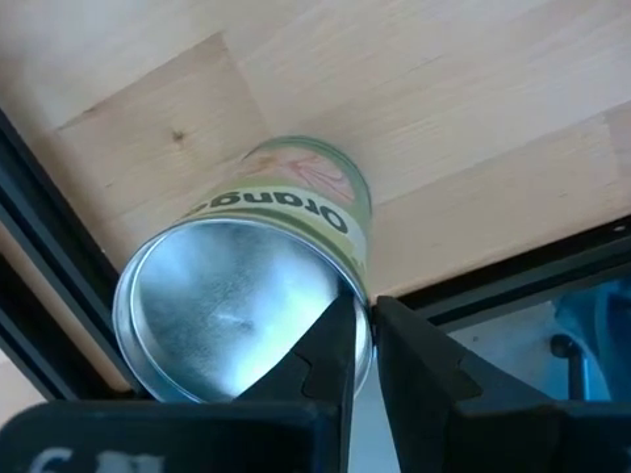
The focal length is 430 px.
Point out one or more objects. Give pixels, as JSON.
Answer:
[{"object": "can", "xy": [245, 284]}]

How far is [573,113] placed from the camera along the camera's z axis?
0.17m

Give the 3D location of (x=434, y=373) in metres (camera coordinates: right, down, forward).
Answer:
(0.018, 0.021, 0.065)

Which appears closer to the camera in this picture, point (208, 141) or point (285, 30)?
point (285, 30)

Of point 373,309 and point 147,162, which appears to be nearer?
point 373,309

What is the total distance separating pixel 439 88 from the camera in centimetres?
17.2

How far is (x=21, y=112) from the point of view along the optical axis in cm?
19.5

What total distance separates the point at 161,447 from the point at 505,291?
7.77 inches

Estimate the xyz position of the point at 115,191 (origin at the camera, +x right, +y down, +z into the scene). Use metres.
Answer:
(-0.097, -0.022, 0.207)

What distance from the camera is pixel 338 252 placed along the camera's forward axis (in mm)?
105

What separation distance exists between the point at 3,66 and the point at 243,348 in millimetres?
171

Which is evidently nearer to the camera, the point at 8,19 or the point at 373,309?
the point at 373,309

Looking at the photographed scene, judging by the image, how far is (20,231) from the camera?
202 millimetres

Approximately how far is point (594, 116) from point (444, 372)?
155 millimetres

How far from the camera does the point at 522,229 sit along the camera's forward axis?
0.19 meters

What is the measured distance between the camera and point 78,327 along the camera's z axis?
237 millimetres

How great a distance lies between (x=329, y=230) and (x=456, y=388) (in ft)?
0.19

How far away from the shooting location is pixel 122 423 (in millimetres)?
35
